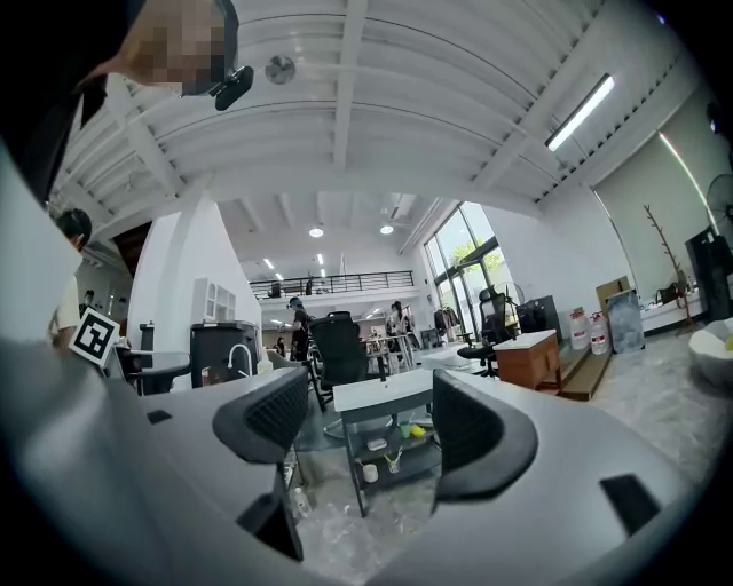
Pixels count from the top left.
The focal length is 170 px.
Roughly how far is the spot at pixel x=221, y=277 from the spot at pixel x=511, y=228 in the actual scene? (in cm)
610
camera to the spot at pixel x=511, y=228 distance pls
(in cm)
316
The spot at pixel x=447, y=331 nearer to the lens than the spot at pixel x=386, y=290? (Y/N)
Y
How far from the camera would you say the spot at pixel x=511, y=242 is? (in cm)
322
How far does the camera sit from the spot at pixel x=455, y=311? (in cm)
574
